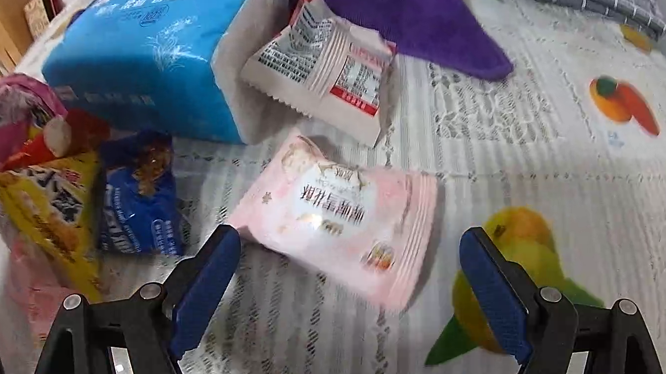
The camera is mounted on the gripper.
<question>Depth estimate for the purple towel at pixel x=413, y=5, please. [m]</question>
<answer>about 0.156 m</answer>
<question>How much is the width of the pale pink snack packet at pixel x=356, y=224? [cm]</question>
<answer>about 4.2 cm</answer>
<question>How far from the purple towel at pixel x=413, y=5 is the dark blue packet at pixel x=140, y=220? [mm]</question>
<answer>about 174 mm</answer>
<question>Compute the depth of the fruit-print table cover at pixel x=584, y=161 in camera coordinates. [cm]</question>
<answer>about 13.1 cm</answer>
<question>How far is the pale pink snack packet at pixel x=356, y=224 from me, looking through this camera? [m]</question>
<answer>about 0.106 m</answer>
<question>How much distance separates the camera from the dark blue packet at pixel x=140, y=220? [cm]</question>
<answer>about 10.3 cm</answer>
